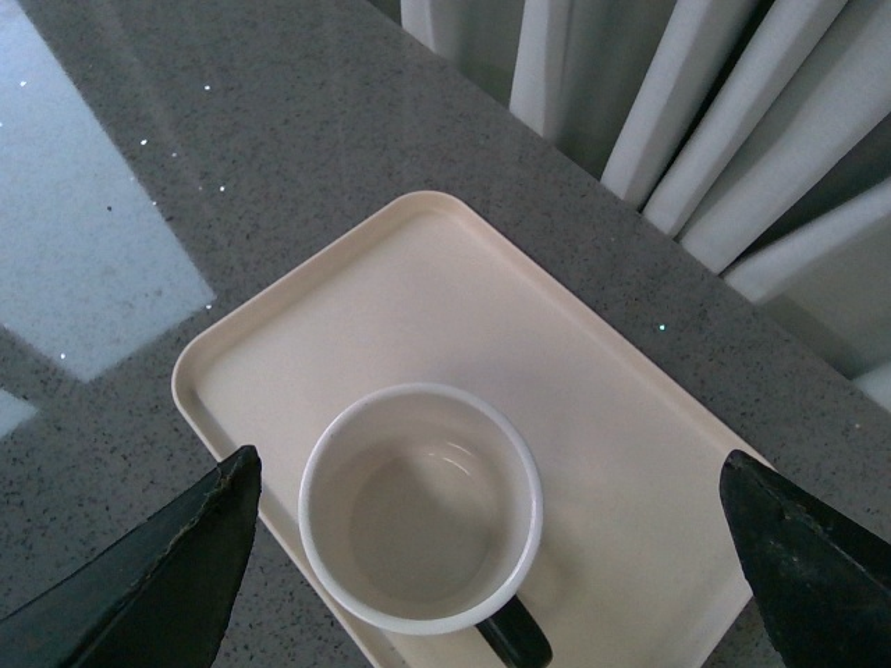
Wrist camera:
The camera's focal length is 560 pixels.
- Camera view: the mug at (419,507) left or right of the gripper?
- left
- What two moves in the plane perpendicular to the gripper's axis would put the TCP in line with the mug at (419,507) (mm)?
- left by 22 mm and down by 153 mm
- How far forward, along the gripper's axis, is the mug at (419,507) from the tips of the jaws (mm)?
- approximately 133 mm
